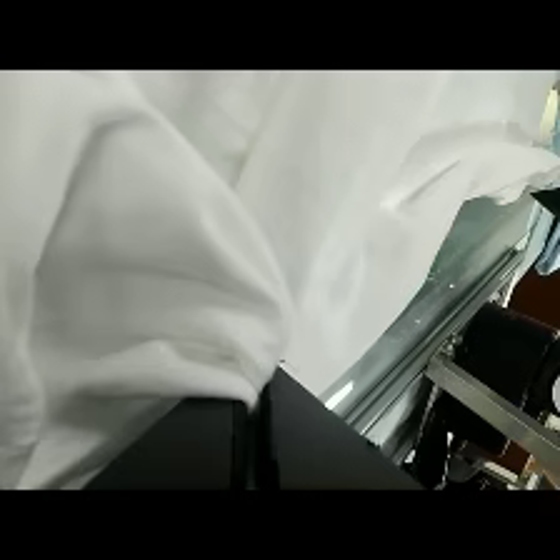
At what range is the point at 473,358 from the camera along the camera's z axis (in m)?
0.554

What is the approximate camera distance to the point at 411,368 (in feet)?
1.593

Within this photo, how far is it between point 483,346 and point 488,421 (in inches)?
3.35

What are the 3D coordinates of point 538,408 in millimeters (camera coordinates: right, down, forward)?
(244, 105, 528)

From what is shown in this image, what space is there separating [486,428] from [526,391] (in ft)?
0.162

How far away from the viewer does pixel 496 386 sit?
1.751 ft

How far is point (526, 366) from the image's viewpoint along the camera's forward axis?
528 millimetres

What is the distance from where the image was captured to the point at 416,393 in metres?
0.529

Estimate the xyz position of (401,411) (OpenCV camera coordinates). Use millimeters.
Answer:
(119, 104, 513)

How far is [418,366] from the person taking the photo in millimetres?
498

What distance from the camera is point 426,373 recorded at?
51.7 cm

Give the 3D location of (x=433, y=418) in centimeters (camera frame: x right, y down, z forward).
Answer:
(16.3, 12.2, 56.8)

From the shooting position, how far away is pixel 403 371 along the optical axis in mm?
472

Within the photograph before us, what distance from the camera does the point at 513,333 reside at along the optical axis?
0.546 meters
